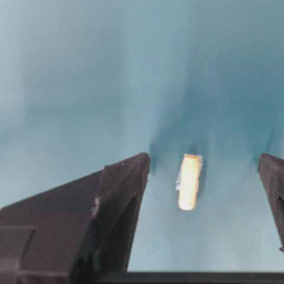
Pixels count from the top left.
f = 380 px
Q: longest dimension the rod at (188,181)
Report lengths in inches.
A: Estimated 1.0 in.
